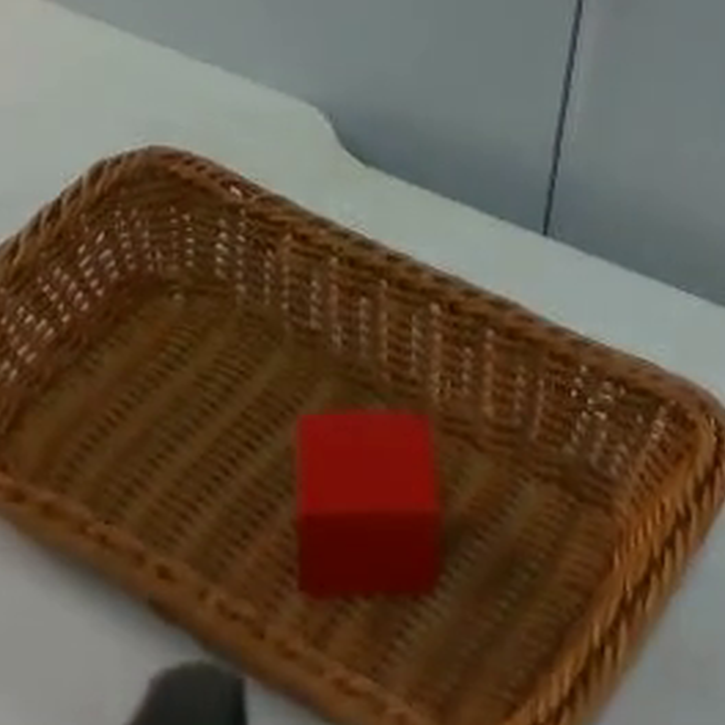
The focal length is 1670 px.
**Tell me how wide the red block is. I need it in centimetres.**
4.7 centimeters

